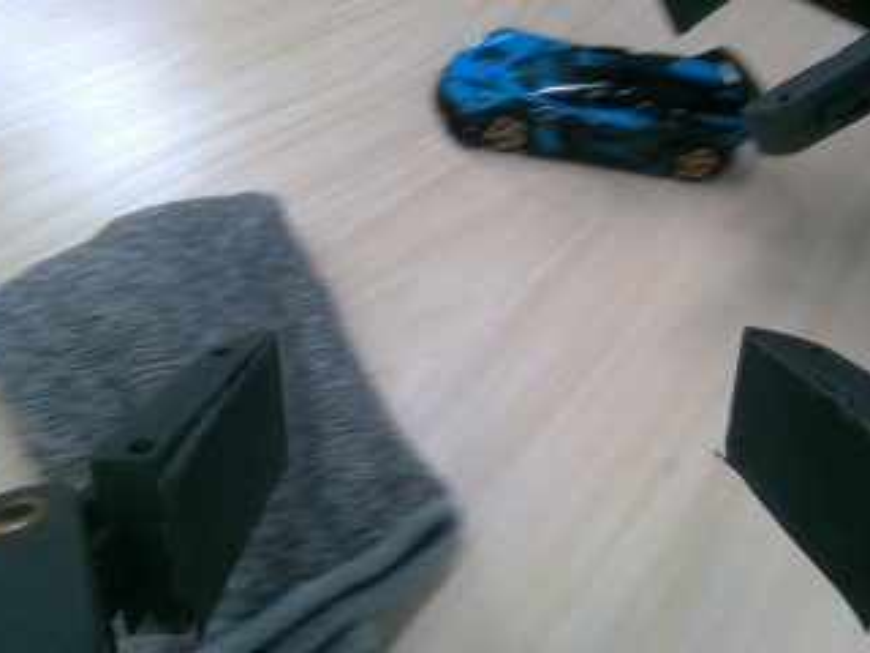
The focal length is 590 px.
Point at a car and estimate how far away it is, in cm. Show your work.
Position in the image: (542, 96)
Edge pixels: (590, 162), (603, 46)
Size in pixels = sqrt((603 - 590)^2 + (162 - 46)^2) = 117 px
Physical size: about 5.7 cm
Depth = focal length * physical size / size in pixels = 590 * 5.7 / 117 = 28.7 cm
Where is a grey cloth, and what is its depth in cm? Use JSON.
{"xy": [194, 276], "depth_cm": 17.7}
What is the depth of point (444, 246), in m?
0.233
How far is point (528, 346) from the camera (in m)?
0.212
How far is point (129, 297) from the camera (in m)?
0.170
